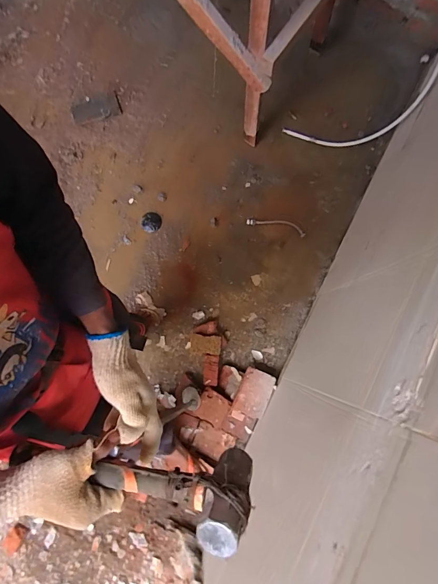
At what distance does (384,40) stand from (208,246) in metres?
1.164

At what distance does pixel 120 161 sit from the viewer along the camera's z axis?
135.9 centimetres

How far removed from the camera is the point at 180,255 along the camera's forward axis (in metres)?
1.350

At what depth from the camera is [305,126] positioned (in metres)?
1.425

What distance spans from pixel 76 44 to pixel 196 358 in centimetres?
138.7

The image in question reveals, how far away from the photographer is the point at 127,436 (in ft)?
1.306

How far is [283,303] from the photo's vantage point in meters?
1.347

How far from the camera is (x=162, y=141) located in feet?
4.511

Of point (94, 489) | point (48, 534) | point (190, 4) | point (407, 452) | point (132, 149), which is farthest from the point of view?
point (132, 149)

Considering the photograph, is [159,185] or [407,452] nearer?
[407,452]

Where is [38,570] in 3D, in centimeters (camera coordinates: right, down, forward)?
(-58.8, 89.9, 112.8)

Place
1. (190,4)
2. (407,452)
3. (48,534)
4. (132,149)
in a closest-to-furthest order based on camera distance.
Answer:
(407,452), (190,4), (48,534), (132,149)

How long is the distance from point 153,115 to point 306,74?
28.11 inches

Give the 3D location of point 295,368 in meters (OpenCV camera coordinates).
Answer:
(0.249, 0.249, 1.157)

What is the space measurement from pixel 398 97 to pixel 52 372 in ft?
5.678

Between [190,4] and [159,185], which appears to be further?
[159,185]

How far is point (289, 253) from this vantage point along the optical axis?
1.372 meters

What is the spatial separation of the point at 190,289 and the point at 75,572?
1011mm

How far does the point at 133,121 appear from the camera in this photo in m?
1.377

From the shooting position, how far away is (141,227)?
4.403ft

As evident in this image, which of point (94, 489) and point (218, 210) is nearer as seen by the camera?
point (94, 489)

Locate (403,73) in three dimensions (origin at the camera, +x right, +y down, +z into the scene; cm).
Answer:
(82.5, -98.8, 155.8)

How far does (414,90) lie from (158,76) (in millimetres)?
1061
